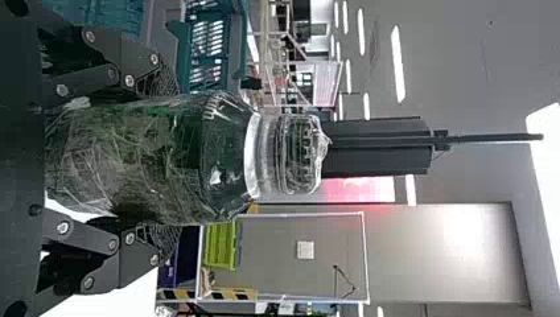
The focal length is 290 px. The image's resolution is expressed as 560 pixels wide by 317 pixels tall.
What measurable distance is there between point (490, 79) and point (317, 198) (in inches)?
68.57

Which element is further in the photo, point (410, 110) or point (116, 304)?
point (410, 110)

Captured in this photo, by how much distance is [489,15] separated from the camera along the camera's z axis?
93.18 inches

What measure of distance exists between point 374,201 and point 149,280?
187.4cm

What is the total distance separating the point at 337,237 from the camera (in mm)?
2170

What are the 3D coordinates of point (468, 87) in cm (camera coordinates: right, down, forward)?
(174.2, -65.8, 269.5)

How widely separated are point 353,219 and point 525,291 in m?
1.24

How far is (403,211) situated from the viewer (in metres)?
2.17

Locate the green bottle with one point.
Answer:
(143,159)

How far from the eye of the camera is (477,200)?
8.305 ft

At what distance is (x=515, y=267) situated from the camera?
2.00 meters

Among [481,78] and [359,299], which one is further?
[481,78]

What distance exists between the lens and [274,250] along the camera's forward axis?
219.9 cm

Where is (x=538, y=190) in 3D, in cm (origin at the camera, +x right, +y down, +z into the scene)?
(167.5, 22.2, 187.6)

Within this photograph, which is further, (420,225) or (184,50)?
(420,225)

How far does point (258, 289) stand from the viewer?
2.14m

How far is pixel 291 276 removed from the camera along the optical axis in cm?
214.1

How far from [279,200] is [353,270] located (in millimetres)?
764
